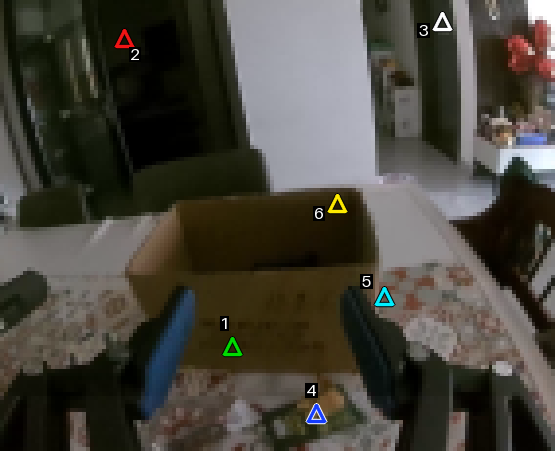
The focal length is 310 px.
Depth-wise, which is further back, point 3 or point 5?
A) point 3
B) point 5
A) point 3
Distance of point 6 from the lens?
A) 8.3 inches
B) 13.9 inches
B) 13.9 inches
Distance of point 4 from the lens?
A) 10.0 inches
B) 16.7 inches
A) 10.0 inches
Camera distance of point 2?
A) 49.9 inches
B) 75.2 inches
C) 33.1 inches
A) 49.9 inches
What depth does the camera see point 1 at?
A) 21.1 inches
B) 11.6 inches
B) 11.6 inches
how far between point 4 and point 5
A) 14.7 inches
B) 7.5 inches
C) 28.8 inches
B) 7.5 inches
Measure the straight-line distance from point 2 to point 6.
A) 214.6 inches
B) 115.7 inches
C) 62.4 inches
C) 62.4 inches
